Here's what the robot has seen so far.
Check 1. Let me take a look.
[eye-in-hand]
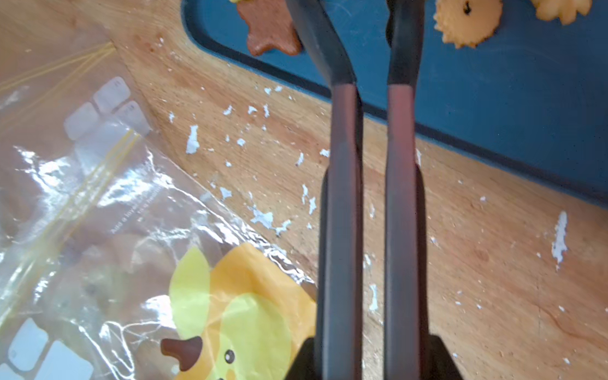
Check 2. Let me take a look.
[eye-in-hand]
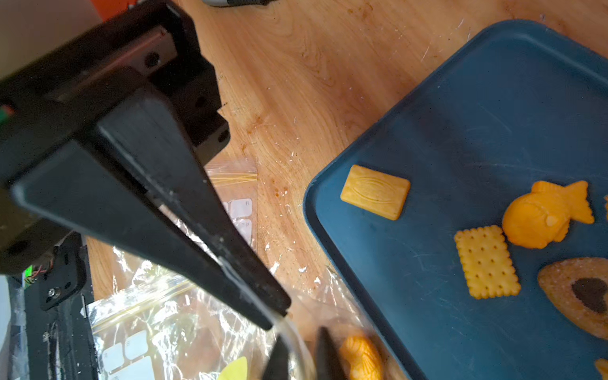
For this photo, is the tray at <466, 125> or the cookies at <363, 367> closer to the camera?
cookies
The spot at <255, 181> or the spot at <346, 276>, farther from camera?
spot at <255, 181>
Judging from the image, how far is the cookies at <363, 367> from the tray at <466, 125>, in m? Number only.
0.215
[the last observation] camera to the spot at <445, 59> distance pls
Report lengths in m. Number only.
0.274
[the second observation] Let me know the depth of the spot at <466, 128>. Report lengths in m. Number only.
0.243
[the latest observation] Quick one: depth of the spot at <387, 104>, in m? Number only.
0.281
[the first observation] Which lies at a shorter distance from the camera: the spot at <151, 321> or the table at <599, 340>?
table at <599, 340>
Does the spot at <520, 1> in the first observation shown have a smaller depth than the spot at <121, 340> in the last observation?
Yes.
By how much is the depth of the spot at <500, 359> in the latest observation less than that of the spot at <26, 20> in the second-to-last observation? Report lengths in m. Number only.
0.146
